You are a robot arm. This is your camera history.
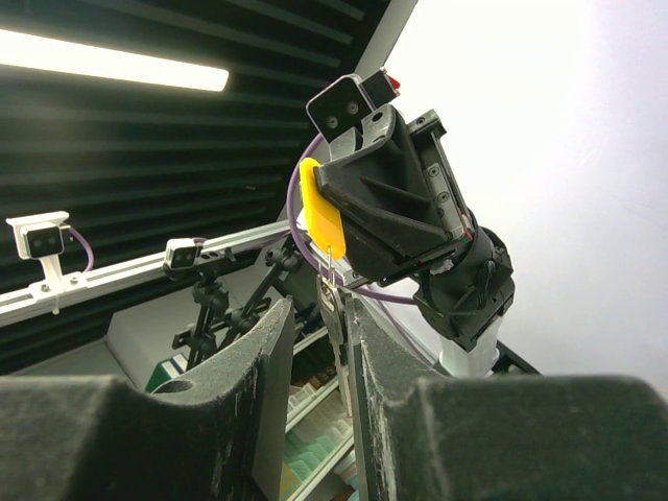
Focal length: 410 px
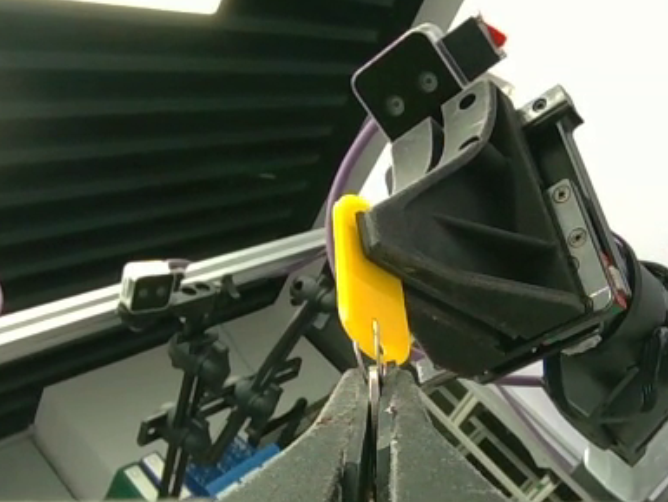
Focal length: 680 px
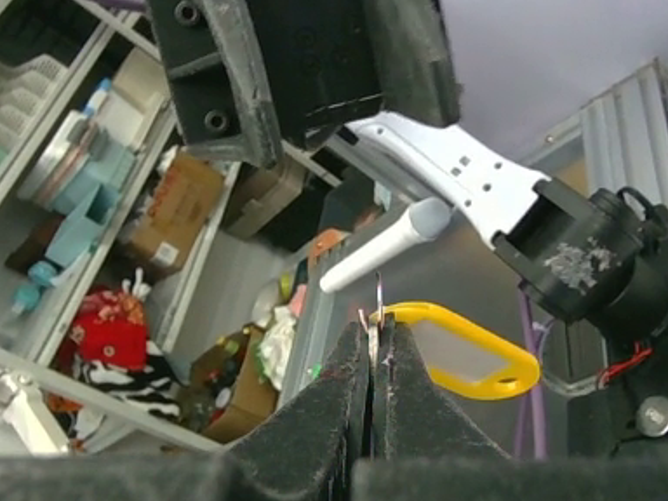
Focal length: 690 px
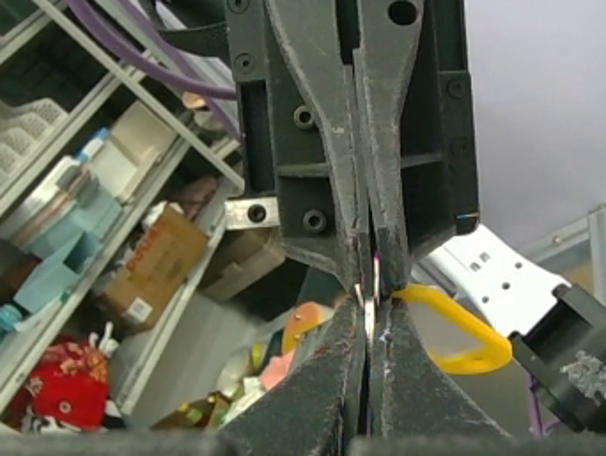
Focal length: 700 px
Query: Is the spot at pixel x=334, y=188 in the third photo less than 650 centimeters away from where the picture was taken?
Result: Yes.
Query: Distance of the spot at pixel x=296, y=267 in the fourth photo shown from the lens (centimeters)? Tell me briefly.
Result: 281.6 centimeters from the camera.
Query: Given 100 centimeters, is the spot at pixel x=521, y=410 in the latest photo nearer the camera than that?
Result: Yes.
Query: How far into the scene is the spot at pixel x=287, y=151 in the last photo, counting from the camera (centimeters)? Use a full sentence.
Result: The spot at pixel x=287, y=151 in the last photo sits about 20.5 centimeters away.
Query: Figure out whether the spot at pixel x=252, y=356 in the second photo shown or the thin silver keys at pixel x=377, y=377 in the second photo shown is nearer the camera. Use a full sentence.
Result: It looks like the thin silver keys at pixel x=377, y=377 in the second photo shown is nearer.
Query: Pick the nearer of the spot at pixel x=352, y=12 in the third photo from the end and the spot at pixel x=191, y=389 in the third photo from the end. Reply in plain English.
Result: The spot at pixel x=191, y=389 in the third photo from the end, I think.
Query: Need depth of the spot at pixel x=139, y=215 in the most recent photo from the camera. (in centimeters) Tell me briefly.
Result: Roughly 243.8 centimeters.
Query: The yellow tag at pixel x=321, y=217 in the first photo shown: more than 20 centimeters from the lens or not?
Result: No.
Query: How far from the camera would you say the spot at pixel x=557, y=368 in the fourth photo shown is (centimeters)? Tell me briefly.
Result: It's 43.7 centimeters away.
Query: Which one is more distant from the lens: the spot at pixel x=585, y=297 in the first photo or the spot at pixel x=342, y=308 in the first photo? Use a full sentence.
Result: The spot at pixel x=585, y=297 in the first photo, it's more distant.
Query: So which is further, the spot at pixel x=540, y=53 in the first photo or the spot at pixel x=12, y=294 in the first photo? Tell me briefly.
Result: Farther: the spot at pixel x=540, y=53 in the first photo
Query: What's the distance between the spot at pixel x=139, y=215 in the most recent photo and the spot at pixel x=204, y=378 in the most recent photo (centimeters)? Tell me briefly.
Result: Close to 69.1 centimeters.
